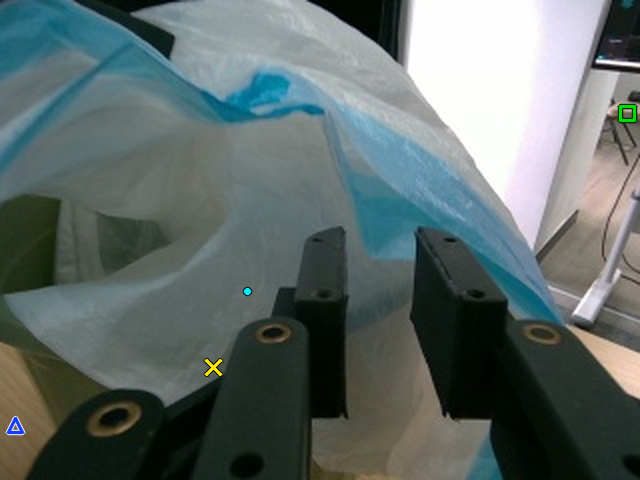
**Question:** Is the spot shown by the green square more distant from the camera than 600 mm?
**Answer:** Yes.

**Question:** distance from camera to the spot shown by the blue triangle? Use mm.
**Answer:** 333 mm from the camera.

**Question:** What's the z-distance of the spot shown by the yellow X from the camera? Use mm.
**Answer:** Maybe 129 mm.

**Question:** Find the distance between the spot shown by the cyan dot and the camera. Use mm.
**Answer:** 140 mm.

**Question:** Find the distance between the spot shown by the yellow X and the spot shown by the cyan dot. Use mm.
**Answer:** Estimated: 25 mm.

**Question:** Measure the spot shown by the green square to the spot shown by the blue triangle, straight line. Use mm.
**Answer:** Roughly 1479 mm in a straight line.

